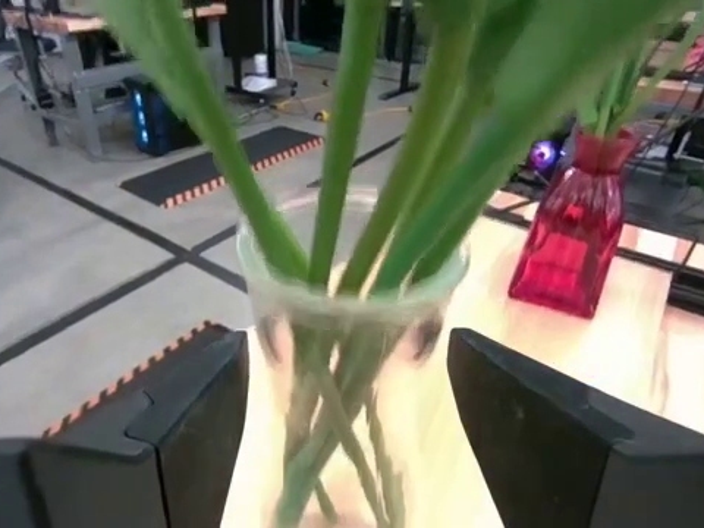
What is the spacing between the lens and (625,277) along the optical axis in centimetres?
35.7

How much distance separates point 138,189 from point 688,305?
8.636ft

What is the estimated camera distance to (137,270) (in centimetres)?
197.4

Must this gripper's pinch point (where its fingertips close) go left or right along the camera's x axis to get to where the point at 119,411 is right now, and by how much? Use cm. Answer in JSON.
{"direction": "left", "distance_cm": 3.3}

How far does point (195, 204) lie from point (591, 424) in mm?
2616

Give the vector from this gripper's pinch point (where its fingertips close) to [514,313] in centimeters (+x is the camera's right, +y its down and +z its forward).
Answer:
(10.2, 1.1, 20.3)

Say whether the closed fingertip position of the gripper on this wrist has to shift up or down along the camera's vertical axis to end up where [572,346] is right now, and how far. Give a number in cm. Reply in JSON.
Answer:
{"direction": "down", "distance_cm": 2.9}

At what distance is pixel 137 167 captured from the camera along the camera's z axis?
112.56 inches

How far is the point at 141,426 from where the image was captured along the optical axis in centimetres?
6.1

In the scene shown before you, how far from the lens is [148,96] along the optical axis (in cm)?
278.7

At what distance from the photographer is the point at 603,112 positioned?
10.57 inches

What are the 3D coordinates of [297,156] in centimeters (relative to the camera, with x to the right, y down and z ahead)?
(-37.7, -72.5, 318.8)

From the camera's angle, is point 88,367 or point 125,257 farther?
point 125,257

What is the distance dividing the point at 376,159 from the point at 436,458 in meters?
3.250

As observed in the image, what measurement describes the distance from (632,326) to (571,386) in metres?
0.272

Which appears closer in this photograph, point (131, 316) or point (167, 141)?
point (131, 316)

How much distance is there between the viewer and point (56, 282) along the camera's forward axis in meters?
1.862

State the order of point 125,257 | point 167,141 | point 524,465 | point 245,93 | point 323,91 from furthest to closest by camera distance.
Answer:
point 323,91, point 245,93, point 167,141, point 125,257, point 524,465

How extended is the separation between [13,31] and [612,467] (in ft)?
12.026

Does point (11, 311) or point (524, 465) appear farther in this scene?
point (11, 311)

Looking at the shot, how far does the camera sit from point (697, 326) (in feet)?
1.827

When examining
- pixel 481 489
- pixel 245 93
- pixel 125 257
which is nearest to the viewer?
pixel 481 489

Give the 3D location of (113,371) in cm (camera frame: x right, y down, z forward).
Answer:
(-79.3, 35.9, 150.7)

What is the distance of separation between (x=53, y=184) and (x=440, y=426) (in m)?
3.011

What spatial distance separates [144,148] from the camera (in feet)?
9.863

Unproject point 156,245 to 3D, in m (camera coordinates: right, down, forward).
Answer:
(-0.918, -0.086, 2.149)

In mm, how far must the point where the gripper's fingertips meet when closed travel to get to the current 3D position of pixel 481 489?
136
